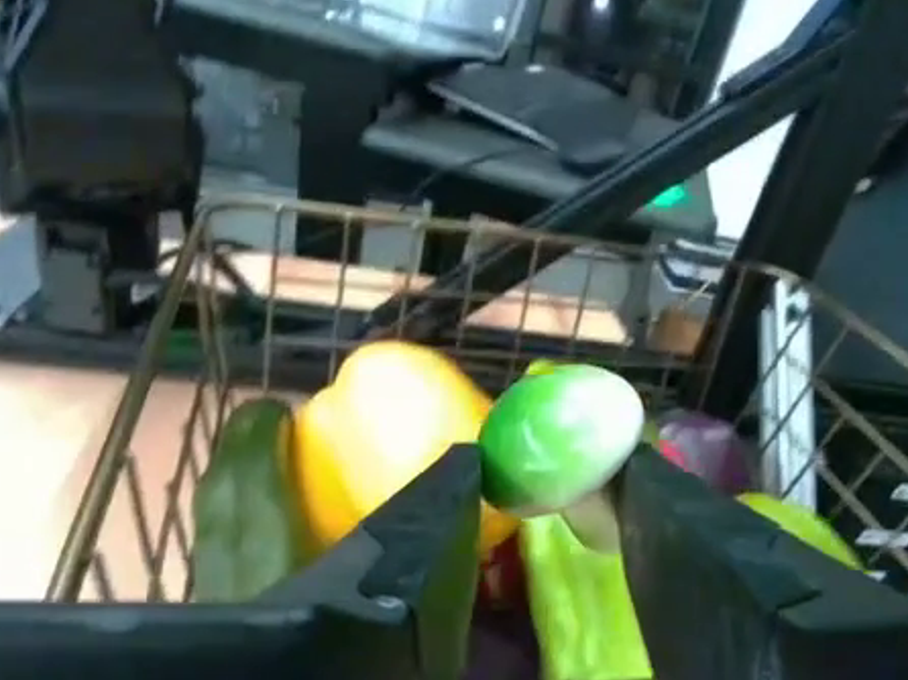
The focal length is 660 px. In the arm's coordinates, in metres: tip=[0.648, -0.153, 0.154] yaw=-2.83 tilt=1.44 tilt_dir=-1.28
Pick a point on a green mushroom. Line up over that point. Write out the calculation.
Green mushroom: pixel (566, 418)
Spot straight below the gripper: (555, 472)
Offset right in the picture ≈ -0.001 m
Offset up in the picture ≈ 0.001 m
Picture right, in the arm's axes = (cos(yaw), sin(yaw)) = (cos(-2.83), sin(-2.83)) = (-0.952, -0.307)
Picture up, in the arm's axes = (-sin(yaw), cos(yaw)) = (0.307, -0.952)
Move = offset right × picture right + offset up × picture up = -0.001 × (-0.952, -0.307) + 0.001 × (0.307, -0.952) = (0.001, -0.001) m
New position = tip + move = (0.648, -0.153) + (0.001, -0.001) = (0.649, -0.154) m
Length of the move = √(0.001² + (-0.001)²) = 0.001 m
Already lined up (within 0.02 m)? 0.001 < 0.02, so yes
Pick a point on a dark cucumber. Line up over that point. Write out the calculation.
Dark cucumber: pixel (251, 530)
Spot straight below the gripper: (555, 472)
Offset right in the picture ≈ -0.062 m
Offset up in the picture ≈ 0.045 m, ignoring height (the point only appears below the landing spot because of the viewpoint)
Picture right, in the arm's axes = (cos(yaw), sin(yaw)) = (cos(-2.83), sin(-2.83)) = (-0.952, -0.307)
Picture up, in the arm's axes = (-sin(yaw), cos(yaw)) = (0.307, -0.952)
Move = offset right × picture right + offset up × picture up = -0.062 × (-0.952, -0.307) + 0.045 × (0.307, -0.952) = (0.073, -0.024) m
New position = tip + move = (0.648, -0.153) + (0.073, -0.024) = (0.721, -0.177) m
Length of the move = √(0.073² + (-0.024)²) = 0.077 m
Already lined up (within 0.02 m)? 0.077 ≥ 0.02, so no
